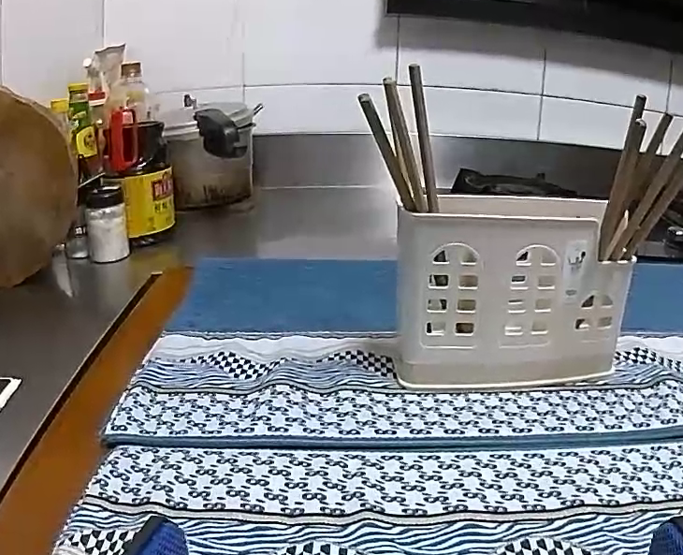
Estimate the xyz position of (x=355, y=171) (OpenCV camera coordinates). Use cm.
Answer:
(2.6, -23.1, 125.1)

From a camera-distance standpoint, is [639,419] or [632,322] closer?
[639,419]

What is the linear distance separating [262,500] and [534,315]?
0.805 feet

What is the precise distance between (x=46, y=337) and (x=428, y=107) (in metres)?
0.924

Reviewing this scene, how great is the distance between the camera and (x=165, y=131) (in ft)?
3.297

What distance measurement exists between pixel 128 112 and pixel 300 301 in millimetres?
464

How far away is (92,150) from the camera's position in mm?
928

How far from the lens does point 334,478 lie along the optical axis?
35.3cm

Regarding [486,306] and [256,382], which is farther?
[256,382]

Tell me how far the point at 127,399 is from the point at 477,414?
27.5 cm

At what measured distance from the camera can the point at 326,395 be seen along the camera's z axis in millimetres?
446

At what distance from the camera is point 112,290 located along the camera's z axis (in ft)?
2.389

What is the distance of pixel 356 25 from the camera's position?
116.1 cm

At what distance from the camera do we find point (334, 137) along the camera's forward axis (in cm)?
122.8

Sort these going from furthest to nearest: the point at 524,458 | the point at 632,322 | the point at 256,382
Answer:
1. the point at 632,322
2. the point at 256,382
3. the point at 524,458

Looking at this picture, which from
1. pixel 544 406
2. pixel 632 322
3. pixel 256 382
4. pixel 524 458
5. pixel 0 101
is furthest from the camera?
pixel 0 101

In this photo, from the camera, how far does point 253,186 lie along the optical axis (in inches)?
49.49

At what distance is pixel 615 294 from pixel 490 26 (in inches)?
36.30

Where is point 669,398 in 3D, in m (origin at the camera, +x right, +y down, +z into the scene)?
(0.267, 0.093, 0.410)

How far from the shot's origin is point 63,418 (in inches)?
17.03

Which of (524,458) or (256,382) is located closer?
(524,458)

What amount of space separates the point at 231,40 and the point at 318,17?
191mm

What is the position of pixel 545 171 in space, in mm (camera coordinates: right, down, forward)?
(455, -250, 1241)
